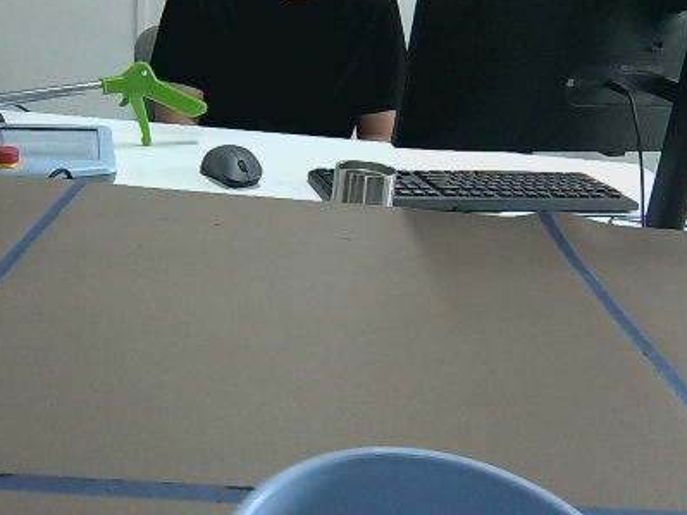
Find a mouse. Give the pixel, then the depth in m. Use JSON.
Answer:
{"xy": [228, 166], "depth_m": 1.065}

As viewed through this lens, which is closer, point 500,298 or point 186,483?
point 186,483

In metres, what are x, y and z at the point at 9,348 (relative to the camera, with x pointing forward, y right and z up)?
(0.406, -0.173, -0.047)

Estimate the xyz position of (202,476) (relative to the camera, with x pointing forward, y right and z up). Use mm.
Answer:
(324, -58, -91)

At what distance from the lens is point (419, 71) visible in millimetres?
729

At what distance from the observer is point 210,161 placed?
3.553 ft

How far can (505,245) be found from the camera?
0.635 metres

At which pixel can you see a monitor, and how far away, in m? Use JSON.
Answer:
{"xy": [579, 19], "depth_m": 0.764}

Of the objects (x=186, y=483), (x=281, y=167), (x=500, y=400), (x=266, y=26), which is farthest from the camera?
(x=266, y=26)

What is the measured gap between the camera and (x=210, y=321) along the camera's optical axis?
1.507 feet

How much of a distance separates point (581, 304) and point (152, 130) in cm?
91.6

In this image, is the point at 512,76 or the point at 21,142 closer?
the point at 512,76

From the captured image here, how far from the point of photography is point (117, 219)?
600 mm

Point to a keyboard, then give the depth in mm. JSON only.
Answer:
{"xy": [477, 192], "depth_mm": 1078}

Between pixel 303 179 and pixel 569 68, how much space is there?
0.438m

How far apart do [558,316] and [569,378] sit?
0.273ft

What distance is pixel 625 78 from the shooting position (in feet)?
2.676

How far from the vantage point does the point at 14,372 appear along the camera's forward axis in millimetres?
383

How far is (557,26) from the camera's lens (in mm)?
759

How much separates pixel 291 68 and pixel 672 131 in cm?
86.3
